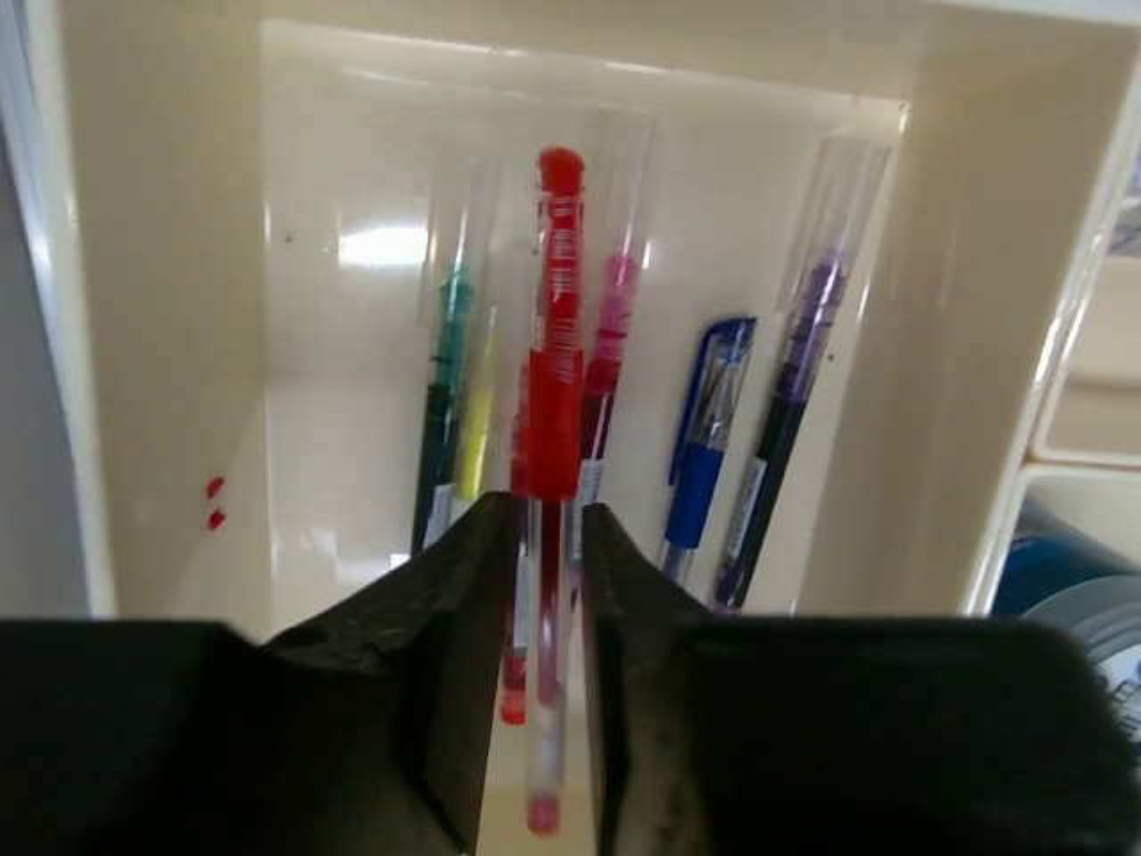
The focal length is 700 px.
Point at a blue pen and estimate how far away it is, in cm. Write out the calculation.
Pixel: (726, 343)
Edges: (677, 440), (723, 452)
Size in pixels = √((723 − 677)² + (452 − 440)²) = 48 px
Real size ≈ 1.3 cm
Distance = focal length × real size / size in pixels = 700 × 1.3 / 48 = 19.0 cm
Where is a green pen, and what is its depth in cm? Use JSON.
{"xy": [457, 293], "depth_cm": 17.8}
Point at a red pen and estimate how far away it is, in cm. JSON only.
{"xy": [557, 355], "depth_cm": 13.8}
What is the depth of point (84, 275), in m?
0.110
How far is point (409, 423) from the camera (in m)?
0.189
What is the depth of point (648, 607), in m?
0.087
